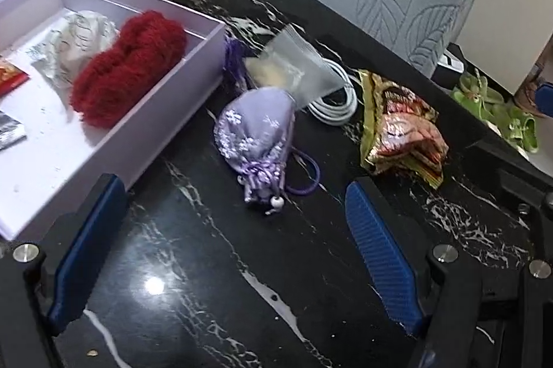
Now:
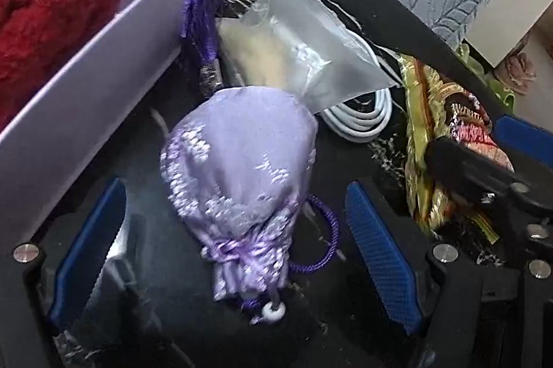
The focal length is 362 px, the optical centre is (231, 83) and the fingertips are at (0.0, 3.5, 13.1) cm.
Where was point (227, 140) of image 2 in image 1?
[249, 112]
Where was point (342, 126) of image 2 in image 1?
[321, 114]
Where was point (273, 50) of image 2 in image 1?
[277, 73]
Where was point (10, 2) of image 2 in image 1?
[127, 46]
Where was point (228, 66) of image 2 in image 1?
[250, 82]
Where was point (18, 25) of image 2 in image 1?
[135, 58]
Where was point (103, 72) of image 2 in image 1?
[183, 84]
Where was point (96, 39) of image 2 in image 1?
[178, 67]
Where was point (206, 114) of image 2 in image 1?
[238, 102]
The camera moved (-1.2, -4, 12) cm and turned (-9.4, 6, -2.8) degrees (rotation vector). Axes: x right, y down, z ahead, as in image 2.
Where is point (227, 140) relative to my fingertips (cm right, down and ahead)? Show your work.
In image 1: (249, 112)
Lens distortion: small
Corrected for the turn = (249, 112) rotated by (9.4, -6, 2.8) degrees = (211, 52)
Parallax in y = 52 − 140 = -88 px
Pixels from centre = 52 − 83 = -31 px
Depth = (focal length × move down − pixels from centre × move ahead) ÷ parallax = (362 × (-4) − (-31) × 12) ÷ (-88) = (-1448 − (-372)) ÷ (-88) = -1076 ÷ (-88) = 12.2 cm
Right of the camera = (x − centre x) × depth ÷ focal length = (227 − 231) × 12.2 ÷ 362 = -0.1 cm
Down from the camera = (y − centre y) × depth ÷ focal length = (140 − 83) × 12.2 ÷ 362 = 1.9 cm
Offset = (right, down, depth) − fingertips = (-0.1, 1.9, 12.2) − (0.0, 3.5, 13.1) = (-0.1, -1.6, -0.9) cm
Between the fingers? maybe
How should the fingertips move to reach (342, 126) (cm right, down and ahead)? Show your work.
In image 1: (321, 114)
Lens distortion: small
Corrected for the turn = (321, 114) rotated by (9.4, -6, 2.8) degrees = (281, 58)
Parallax in y = 58 − 126 = -68 px
Pixels from centre = 58 − 83 = -25 px
Depth = (focal length × move down − pixels from centre × move ahead) ÷ parallax = (362 × (-4) − (-25) × 12) ÷ (-68) = (-1448 − (-300)) ÷ (-68) = -1148 ÷ (-68) = 16.9 cm
Right of the camera = (x − centre x) × depth ÷ focal length = (342 − 231) × 16.9 ÷ 362 = 5.2 cm
Down from the camera = (y − centre y) × depth ÷ focal length = (126 − 83) × 16.9 ÷ 362 = 2.0 cm
Offset = (right, down, depth) − fingertips = (5.2, 2.0, 16.9) − (0.0, 3.5, 13.1) = (5.2, -1.5, 3.8) cm
Between the fingers? no
